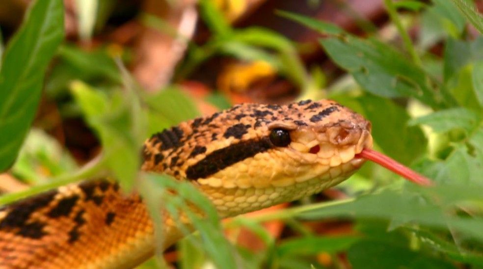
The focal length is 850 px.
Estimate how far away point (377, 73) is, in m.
0.321
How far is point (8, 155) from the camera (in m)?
0.295
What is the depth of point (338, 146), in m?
0.299
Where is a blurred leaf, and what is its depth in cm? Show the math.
Pixel: (380, 68)
Opposite edges: (299, 21), (449, 103)
Size in pixels = sqrt((449 - 299)^2 + (103 - 21)^2) = 171 px
True size ≈ 6.5 cm
Distance from the camera = focal length * true size / size in pixels = 850 * 6.5 / 171 = 32.3 cm
